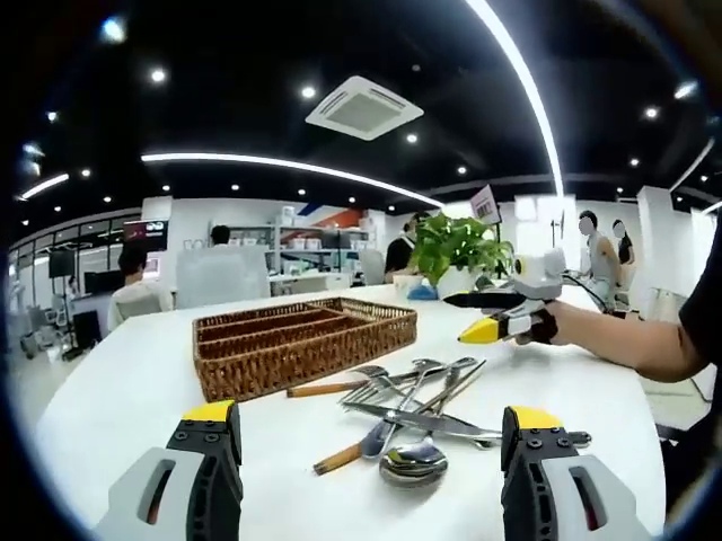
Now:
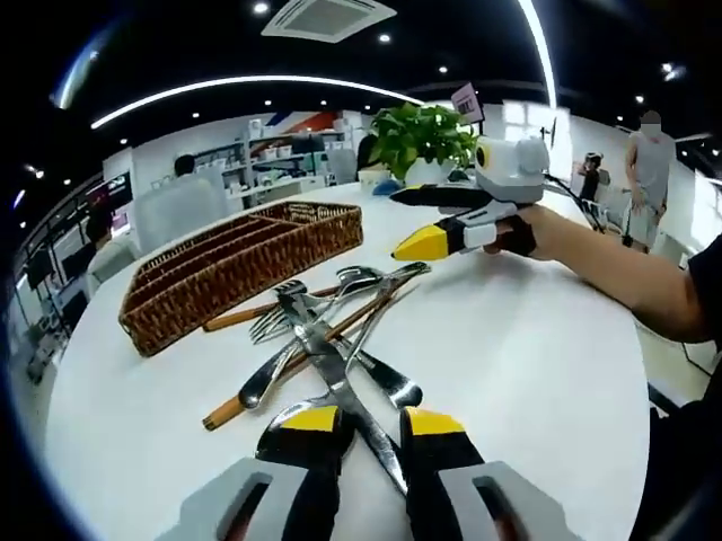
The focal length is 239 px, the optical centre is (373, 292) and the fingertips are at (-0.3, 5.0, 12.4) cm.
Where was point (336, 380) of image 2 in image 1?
[439, 430]
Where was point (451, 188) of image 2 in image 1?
[493, 293]
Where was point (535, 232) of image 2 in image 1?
[557, 321]
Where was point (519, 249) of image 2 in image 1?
[543, 338]
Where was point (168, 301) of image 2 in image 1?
[256, 362]
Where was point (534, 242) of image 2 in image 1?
[556, 329]
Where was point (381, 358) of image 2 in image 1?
[462, 421]
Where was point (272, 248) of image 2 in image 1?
[352, 337]
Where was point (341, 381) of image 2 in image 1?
[440, 434]
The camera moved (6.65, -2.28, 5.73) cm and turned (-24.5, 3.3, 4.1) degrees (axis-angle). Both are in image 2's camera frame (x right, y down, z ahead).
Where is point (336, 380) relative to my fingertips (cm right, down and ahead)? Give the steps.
Match in image 1: (439, 430)
Lens distortion: too large to triangulate
Estimated depth ≈ 13.4 cm
Right of the camera ≈ -2.2 cm
Down from the camera ≈ 5.3 cm
Offset = (right, down, depth) − fingertips = (-2.2, 5.3, 13.4) − (-0.3, 5.0, 12.4) = (-1.9, 0.3, 1.0) cm
Between the fingers? maybe
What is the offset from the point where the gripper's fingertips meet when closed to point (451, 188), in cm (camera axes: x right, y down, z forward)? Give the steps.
Match in image 1: (493, 293)
Lens distortion: too large to triangulate
Estimated depth ≈ 26.6 cm
Right of the camera ≈ 9.8 cm
Down from the camera ≈ -12.9 cm
Offset = (right, down, depth) − fingertips = (9.8, -12.9, 26.6) − (-0.3, 5.0, 12.4) = (10.1, -17.9, 14.2) cm
Between the fingers? no
